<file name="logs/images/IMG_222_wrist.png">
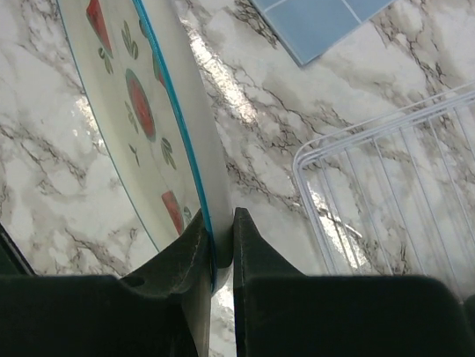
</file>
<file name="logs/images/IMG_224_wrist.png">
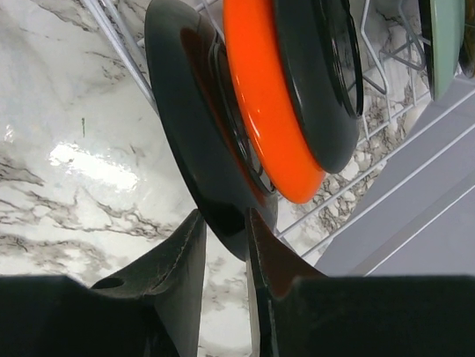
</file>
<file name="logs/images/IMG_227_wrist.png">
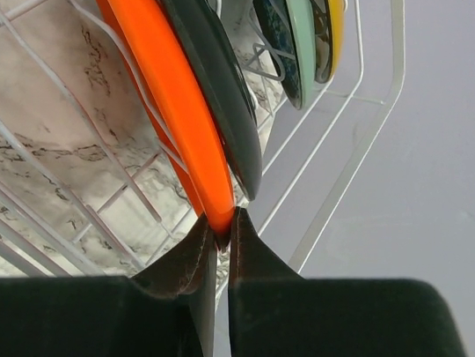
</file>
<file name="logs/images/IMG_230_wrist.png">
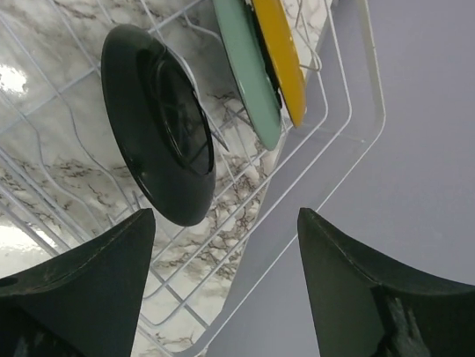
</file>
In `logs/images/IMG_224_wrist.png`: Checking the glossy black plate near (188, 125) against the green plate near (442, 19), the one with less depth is the glossy black plate.
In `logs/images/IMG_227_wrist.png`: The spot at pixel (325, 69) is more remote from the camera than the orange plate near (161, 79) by 3.5 in.
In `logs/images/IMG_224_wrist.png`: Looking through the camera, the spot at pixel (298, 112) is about 6.1 in away.
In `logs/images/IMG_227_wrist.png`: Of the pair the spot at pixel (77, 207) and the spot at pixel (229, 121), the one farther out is the spot at pixel (77, 207).
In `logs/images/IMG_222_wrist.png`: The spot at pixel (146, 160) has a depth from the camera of 9.3 in.
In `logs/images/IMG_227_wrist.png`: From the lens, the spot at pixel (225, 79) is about 5.1 in away.
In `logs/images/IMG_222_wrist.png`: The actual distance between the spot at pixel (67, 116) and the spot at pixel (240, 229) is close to 13.9 in.
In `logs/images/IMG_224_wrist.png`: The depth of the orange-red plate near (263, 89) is 5.9 in.
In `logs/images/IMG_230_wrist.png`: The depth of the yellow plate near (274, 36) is 9.2 in.
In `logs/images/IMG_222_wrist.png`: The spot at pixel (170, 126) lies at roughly 6.6 in from the camera.
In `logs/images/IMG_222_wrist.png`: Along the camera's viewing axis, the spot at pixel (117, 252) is 15.6 in out.
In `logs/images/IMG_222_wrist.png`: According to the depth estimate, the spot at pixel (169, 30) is 4.0 in from the camera.
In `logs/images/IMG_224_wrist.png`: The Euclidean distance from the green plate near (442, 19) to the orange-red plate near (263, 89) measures 4.5 in.
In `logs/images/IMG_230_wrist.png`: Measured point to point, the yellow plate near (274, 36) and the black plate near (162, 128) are 3.9 in apart.
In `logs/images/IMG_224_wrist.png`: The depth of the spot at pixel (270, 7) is 5.8 in.
